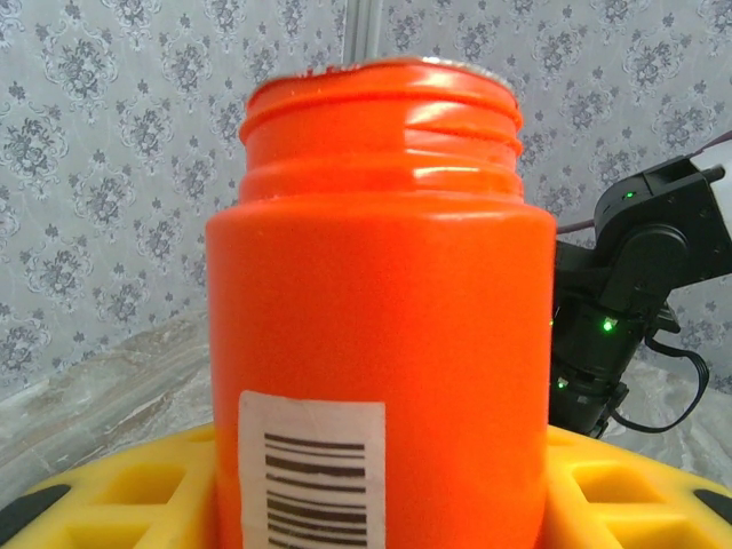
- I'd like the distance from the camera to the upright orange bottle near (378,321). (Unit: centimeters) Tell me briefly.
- The distance between the lens and the upright orange bottle near (378,321) is 4.7 centimeters.
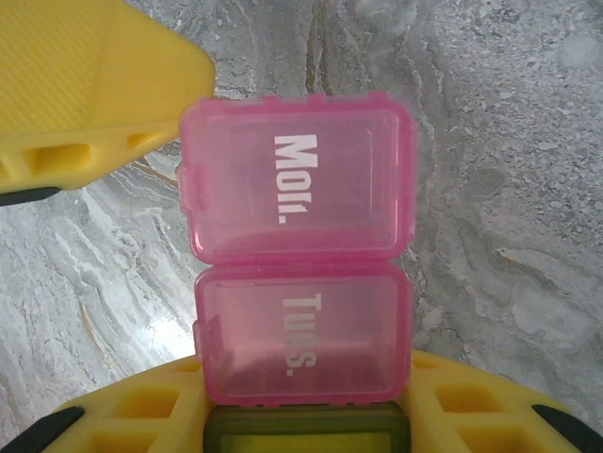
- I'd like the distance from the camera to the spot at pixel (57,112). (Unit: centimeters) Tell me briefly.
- The distance between the lens and the spot at pixel (57,112) is 5.9 centimeters.
